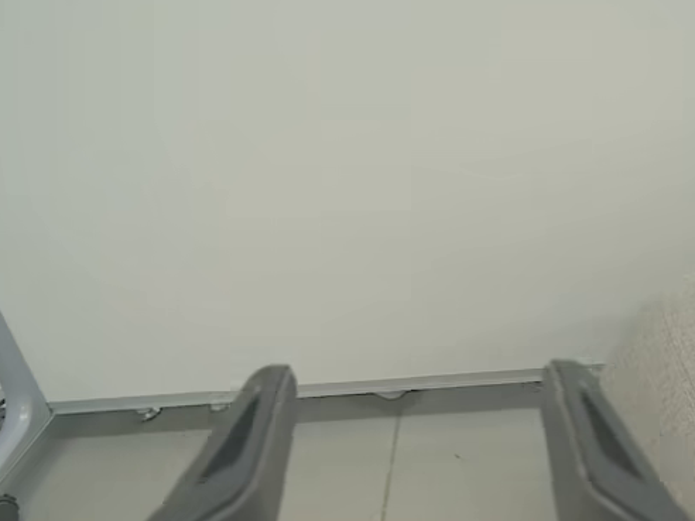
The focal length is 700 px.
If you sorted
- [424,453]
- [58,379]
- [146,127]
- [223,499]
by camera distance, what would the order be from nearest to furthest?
1. [223,499]
2. [146,127]
3. [424,453]
4. [58,379]

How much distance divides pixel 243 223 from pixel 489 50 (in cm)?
32.0

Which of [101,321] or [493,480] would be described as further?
[101,321]

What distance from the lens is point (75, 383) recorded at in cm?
92.0

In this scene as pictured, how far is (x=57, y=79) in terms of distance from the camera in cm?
71.9

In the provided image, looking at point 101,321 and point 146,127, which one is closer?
point 146,127

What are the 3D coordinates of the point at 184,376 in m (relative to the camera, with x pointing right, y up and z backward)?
(-0.205, -0.147, -0.900)

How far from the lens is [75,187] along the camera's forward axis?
0.777 meters

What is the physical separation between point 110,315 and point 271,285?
7.95 inches

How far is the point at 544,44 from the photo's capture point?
2.142 ft

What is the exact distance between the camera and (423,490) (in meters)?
0.771

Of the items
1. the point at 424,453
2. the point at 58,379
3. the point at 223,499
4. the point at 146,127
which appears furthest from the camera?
the point at 58,379

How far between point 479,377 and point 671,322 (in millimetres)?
419

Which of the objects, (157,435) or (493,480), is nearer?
(493,480)

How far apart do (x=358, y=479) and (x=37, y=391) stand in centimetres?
42.9

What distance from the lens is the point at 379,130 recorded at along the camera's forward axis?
712 millimetres

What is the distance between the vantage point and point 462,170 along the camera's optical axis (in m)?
0.725

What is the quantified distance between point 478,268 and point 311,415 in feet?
1.011

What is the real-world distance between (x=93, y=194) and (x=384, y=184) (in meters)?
0.314

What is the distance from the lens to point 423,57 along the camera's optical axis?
0.670 m

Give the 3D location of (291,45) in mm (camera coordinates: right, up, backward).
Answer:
(-54, 204, -679)

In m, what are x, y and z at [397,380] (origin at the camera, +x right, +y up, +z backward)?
(0.062, -0.151, -0.871)

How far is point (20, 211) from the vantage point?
0.799 m
